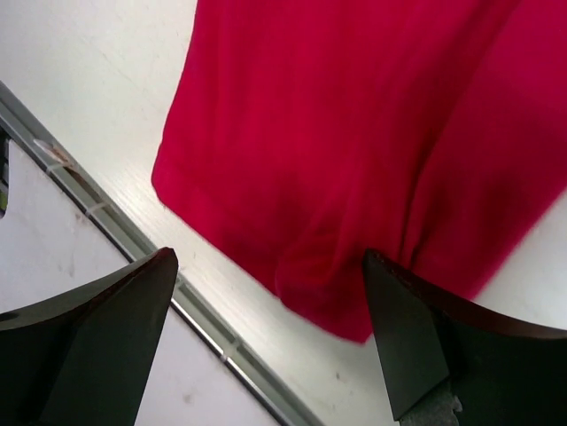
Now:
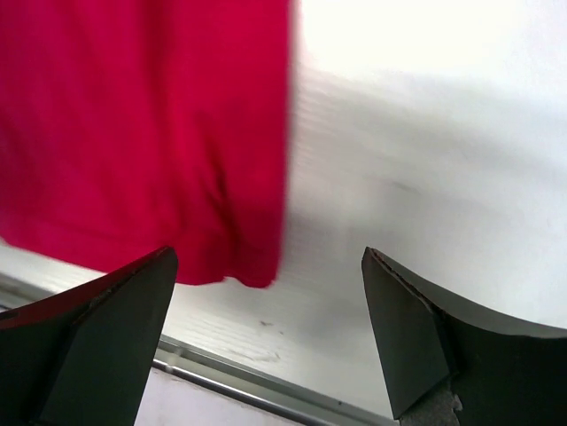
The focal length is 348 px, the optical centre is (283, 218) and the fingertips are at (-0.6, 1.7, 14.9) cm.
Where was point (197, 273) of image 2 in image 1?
[293, 301]
